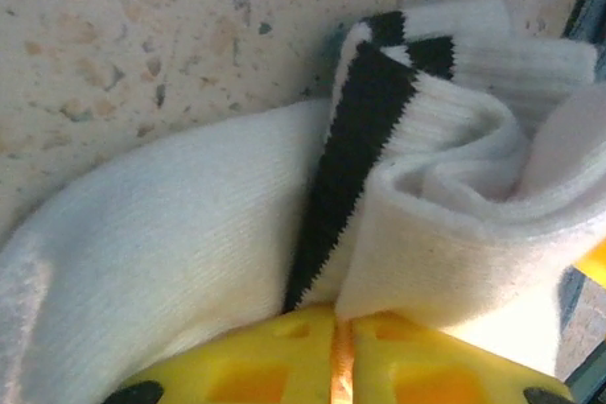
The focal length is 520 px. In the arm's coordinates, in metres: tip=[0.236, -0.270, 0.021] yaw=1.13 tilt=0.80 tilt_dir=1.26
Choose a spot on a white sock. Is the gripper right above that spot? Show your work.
White sock: at (176, 223)
Spot straight below the gripper: (294, 300)
Gap right in the image ≈ -0.026 m
Gap up in the image ≈ 0.032 m
Image right, in the arm's axes = (cos(yaw), sin(yaw)) = (cos(1.13), sin(1.13)) = (0.427, 0.904)
Image up, in the arm's axes = (-sin(yaw), cos(yaw)) = (-0.904, 0.427)
Move = gap right × image right + gap up × image up = -0.026 × (0.427, 0.904) + 0.032 × (-0.904, 0.427) = (-0.040, -0.010) m
Goal = tip + move = (0.236, -0.270) + (-0.040, -0.010) = (0.196, -0.280) m
Length of the move = √((-0.040)² + (-0.010)²) = 0.041 m
Lined up (within 0.02 m)? 0.041 ≥ 0.02, so no
